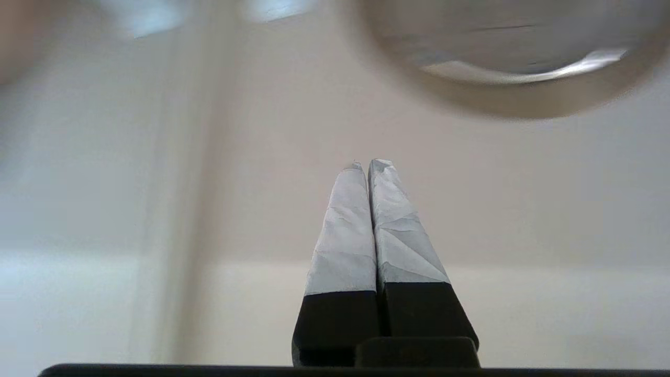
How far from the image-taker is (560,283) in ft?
0.860

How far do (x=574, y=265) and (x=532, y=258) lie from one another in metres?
0.031

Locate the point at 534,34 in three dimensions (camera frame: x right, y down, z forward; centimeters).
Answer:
(18.7, -14.9, 31.7)

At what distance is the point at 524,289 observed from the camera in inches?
10.42

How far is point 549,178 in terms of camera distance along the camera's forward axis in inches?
11.14

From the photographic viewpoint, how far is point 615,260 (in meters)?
0.260

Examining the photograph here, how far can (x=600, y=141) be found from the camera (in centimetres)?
28.4

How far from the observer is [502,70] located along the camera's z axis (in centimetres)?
31.4

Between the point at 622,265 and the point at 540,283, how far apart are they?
6.2cm

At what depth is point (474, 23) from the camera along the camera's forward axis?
1.082ft

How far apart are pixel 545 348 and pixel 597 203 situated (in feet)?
0.404

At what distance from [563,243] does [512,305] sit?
0.065m

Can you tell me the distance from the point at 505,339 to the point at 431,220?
106 millimetres

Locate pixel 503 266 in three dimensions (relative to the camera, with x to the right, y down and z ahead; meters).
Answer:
(0.134, 0.058, 0.271)

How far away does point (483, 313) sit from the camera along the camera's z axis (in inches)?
10.42

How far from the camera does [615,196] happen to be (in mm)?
271

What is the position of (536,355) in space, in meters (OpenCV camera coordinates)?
(0.150, 0.121, 0.252)

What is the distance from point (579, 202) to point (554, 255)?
49 mm
